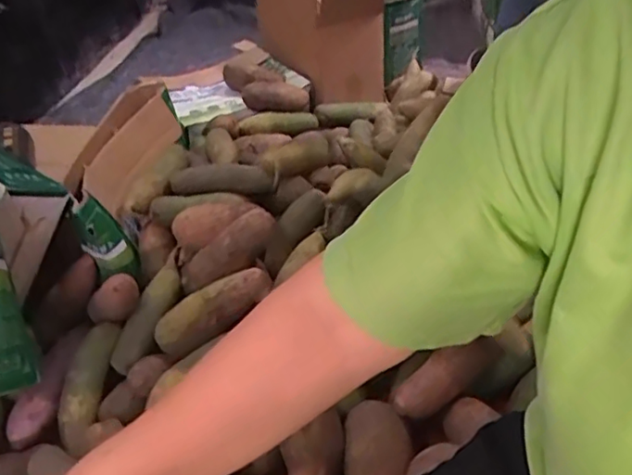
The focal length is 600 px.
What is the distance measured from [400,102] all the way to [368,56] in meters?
0.20

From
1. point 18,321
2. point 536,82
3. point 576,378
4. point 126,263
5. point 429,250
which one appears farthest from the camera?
point 126,263

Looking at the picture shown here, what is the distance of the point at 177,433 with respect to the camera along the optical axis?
35.7cm

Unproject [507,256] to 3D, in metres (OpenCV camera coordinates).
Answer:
(0.093, 0.009, 0.295)

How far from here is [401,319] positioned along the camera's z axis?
0.34m

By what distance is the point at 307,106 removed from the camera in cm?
152.4

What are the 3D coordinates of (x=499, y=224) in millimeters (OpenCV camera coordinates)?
(87, -6, 287)

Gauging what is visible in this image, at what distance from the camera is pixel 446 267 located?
1.030 feet

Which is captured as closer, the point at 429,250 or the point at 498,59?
the point at 498,59

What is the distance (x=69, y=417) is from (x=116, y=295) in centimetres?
17.8

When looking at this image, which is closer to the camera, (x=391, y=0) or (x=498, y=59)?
(x=498, y=59)

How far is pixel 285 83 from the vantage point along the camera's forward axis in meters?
1.49

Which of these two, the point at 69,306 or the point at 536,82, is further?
the point at 69,306

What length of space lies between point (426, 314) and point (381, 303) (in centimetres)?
2.7

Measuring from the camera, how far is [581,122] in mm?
243

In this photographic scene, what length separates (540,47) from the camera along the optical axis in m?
0.25

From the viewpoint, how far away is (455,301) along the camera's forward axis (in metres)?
0.33

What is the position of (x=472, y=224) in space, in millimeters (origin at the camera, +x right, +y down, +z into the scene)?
(75, -6, 292)

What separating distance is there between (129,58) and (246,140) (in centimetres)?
101.3

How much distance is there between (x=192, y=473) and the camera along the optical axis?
36.6 cm

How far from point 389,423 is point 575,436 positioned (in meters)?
0.50

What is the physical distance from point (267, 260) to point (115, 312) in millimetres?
241

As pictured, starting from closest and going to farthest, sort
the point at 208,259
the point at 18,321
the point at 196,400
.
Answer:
the point at 196,400, the point at 18,321, the point at 208,259
